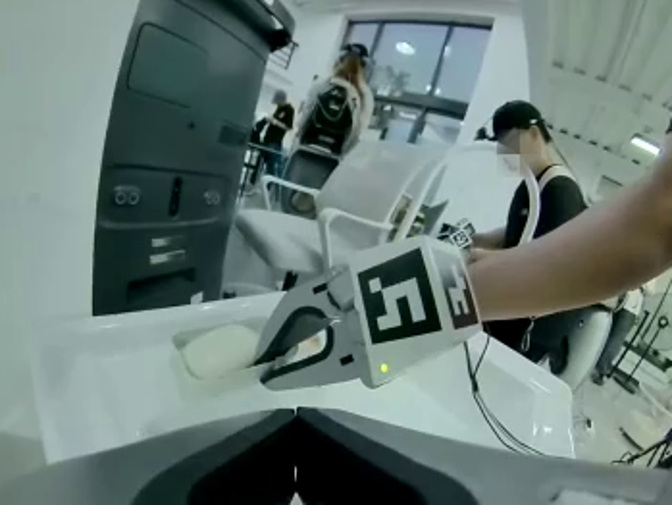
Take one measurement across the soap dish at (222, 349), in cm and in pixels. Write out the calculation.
Physical span ≈ 5.8 cm
Edge pixels: (216, 327), (227, 386)
Span in the image = sqrt((227 - 216)^2 + (386 - 327)^2) = 60 px
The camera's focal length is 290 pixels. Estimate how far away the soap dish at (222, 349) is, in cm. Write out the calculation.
Distance = focal length * physical span / span in the image = 290 * 5.8 / 60 = 28.0 cm
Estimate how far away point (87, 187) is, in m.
0.203
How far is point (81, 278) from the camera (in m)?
0.229
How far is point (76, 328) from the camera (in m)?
0.230
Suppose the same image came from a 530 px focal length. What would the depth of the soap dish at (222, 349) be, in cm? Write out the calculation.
Distance = focal length * physical span / span in the image = 530 * 5.8 / 60 = 51.2 cm
